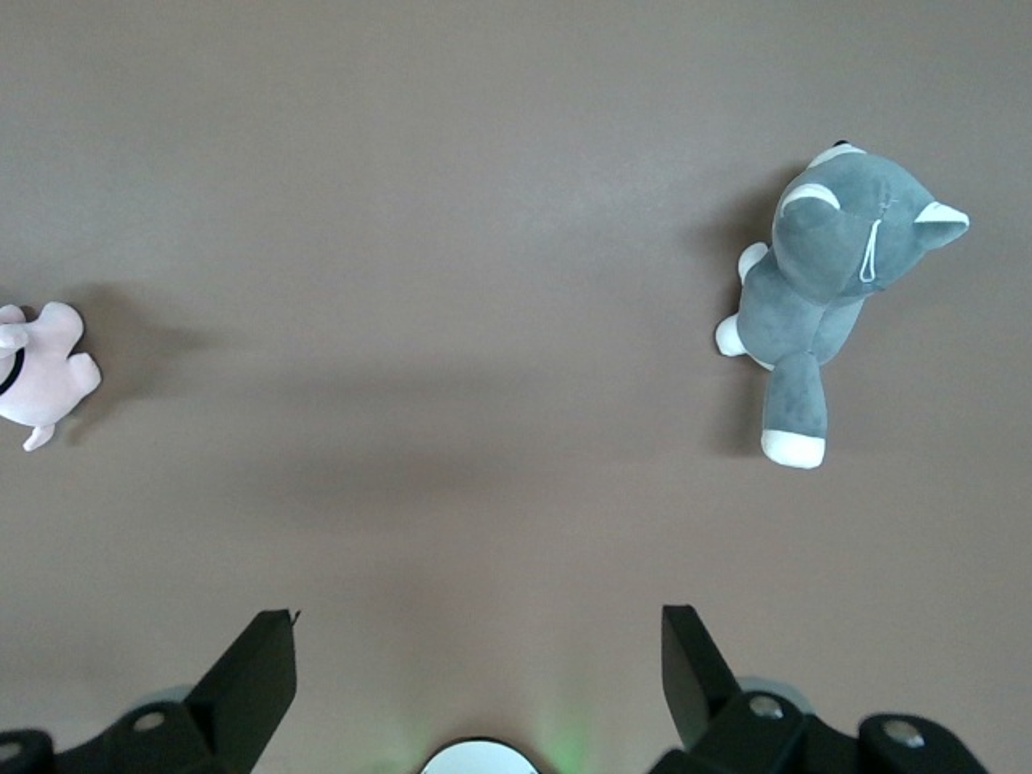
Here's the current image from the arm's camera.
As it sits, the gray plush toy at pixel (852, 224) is 15.0 cm tall.
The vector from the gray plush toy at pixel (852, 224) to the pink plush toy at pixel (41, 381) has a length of 71.7 cm.
